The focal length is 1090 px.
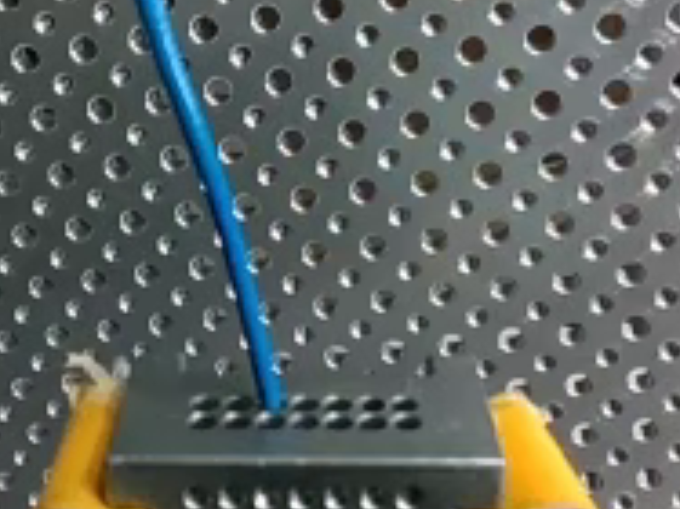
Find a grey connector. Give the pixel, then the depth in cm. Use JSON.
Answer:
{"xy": [307, 474], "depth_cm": 11.0}

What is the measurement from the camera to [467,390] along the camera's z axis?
12.1 centimetres

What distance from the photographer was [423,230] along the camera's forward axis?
0.359 meters

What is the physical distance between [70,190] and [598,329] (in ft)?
0.597

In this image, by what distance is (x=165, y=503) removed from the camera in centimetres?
11.2

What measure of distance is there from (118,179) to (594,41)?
158 mm

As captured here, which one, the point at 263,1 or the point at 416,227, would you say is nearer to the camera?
the point at 263,1

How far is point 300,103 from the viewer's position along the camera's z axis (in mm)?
344

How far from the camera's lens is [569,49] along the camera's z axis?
329 mm

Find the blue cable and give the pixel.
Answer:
(187, 125)

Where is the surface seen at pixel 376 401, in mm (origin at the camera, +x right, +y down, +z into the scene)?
(4, 16, 119)

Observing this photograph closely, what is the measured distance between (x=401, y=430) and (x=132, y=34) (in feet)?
0.831

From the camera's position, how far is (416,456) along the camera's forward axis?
11.0 centimetres

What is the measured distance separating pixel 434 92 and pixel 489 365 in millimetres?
99

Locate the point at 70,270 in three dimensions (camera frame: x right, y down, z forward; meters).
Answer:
(-0.094, 0.006, 0.379)

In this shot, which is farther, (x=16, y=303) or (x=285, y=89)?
(x=16, y=303)

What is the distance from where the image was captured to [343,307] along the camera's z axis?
373 millimetres

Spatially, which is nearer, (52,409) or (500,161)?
(500,161)

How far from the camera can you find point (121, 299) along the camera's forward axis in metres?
0.383
